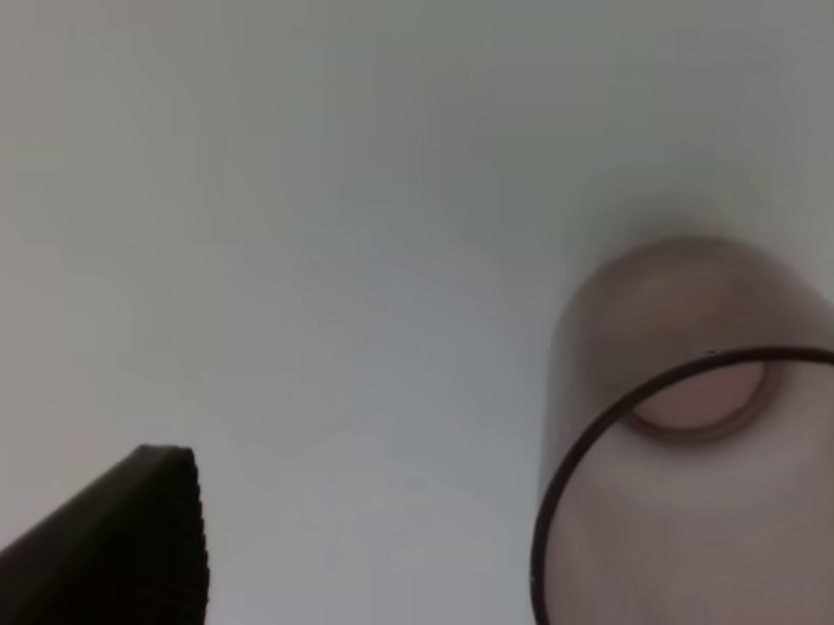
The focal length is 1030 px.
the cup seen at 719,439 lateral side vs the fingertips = right
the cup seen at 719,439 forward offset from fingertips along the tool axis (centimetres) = 10.2
